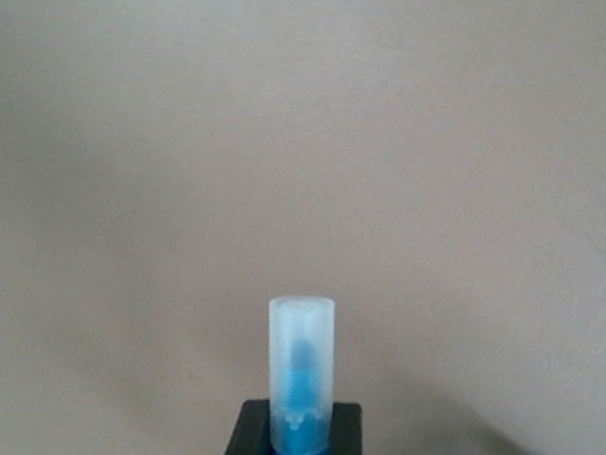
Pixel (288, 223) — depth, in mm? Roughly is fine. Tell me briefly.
The depth is 300 mm.
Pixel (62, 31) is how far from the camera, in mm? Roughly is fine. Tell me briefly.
About 299 mm.
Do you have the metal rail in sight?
no
